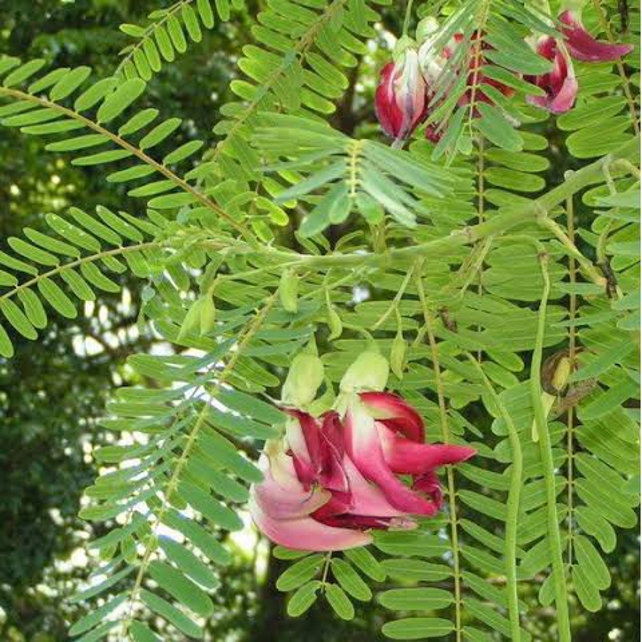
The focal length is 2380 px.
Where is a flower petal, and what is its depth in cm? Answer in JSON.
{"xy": [306, 532], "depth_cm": 102.5}
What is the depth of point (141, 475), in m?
1.074
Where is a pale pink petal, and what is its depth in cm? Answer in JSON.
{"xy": [377, 464], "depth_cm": 100.8}
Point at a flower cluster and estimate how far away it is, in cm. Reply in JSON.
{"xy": [431, 63], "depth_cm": 122.2}
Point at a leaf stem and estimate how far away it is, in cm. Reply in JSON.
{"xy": [571, 357], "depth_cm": 115.1}
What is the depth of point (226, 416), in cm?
105.1
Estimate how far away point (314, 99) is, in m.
1.439
